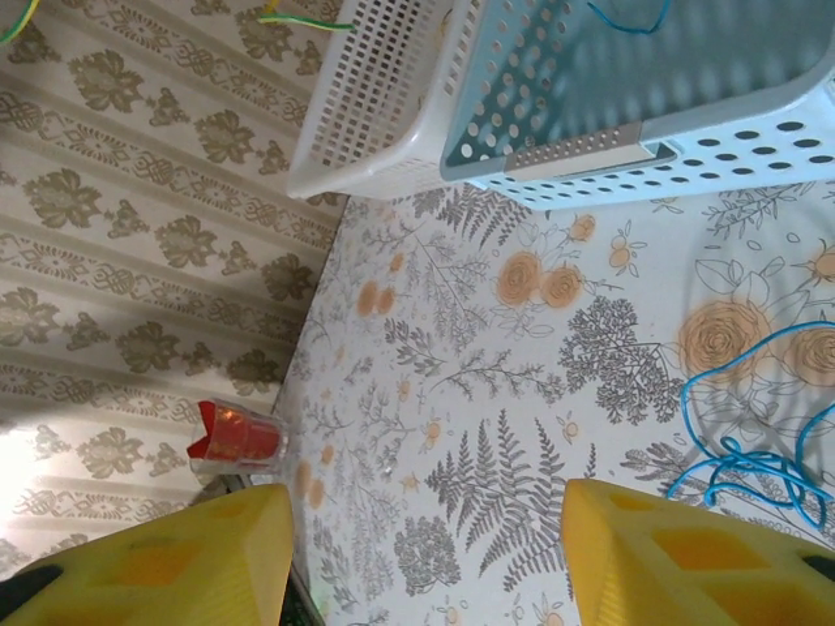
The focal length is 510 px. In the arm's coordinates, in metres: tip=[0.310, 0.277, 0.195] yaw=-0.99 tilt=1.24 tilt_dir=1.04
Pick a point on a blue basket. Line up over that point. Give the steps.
Blue basket: at (578, 111)
Where the gripper would land: (810, 564)
Offset right in the image ~ -0.028 m
Offset up in the image ~ 0.285 m
Image right, in the arm's axes = (cos(yaw), sin(yaw)) = (cos(-0.99), sin(-0.99)) = (0.549, -0.836)
Image up, in the arm's axes = (-sin(yaw), cos(yaw)) = (0.836, 0.549)
Move = offset right * image right + offset up * image up = -0.028 * (0.549, -0.836) + 0.285 * (0.836, 0.549) = (0.223, 0.180) m
Target = tip + move = (0.310, 0.277) + (0.223, 0.180) = (0.533, 0.457) m
Length of the move = sqrt(0.223**2 + 0.180**2) = 0.287 m
Lined up before the move (within 0.02 m)? 0.287 >= 0.02, so no
